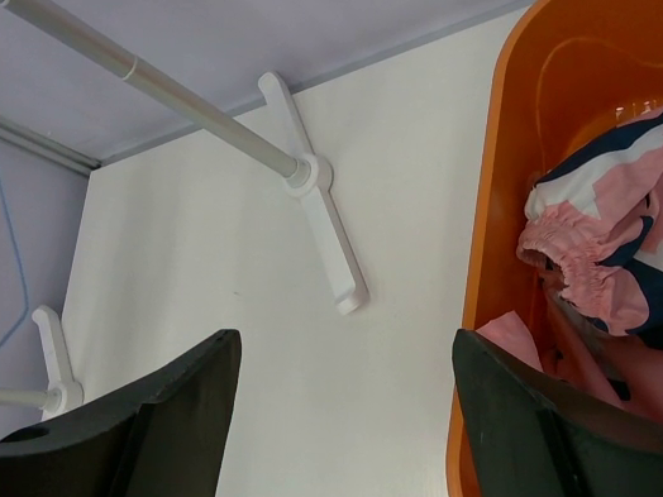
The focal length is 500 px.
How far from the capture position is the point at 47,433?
0.244ft

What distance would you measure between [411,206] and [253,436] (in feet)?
1.016

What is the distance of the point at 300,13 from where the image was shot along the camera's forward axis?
0.593m

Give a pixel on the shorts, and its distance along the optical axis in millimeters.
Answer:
(649, 245), 277 millimeters

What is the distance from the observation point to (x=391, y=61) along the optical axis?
2.003 feet

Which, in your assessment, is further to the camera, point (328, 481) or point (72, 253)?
point (72, 253)

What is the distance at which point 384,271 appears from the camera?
523mm

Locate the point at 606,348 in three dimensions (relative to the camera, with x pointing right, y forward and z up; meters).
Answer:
(0.183, 0.317, -0.066)

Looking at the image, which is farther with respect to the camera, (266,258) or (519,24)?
(266,258)

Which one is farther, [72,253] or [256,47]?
[72,253]

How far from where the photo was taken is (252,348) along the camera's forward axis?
1.937 feet

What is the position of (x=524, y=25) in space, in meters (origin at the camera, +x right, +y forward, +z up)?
(0.126, 0.326, 0.146)

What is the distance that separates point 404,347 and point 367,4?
0.387 m

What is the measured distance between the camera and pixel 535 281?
14.27 inches

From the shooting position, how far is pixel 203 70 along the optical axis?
69.7cm

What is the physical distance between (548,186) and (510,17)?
310 mm

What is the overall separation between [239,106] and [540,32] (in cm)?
51.3

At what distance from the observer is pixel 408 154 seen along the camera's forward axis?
554 millimetres
